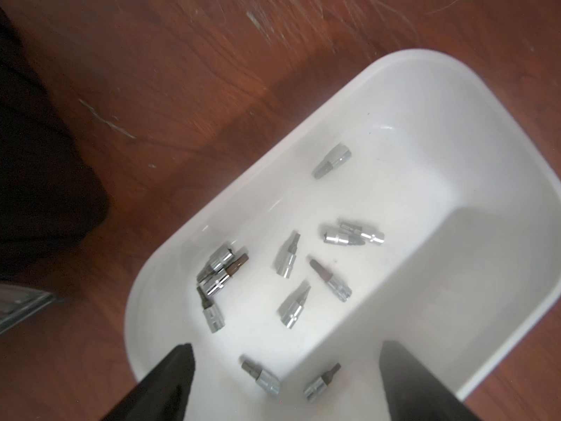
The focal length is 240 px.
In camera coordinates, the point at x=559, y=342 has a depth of 7.5 inches.
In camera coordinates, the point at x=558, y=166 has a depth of 7.8 inches.
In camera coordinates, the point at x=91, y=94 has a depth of 8.0 inches.
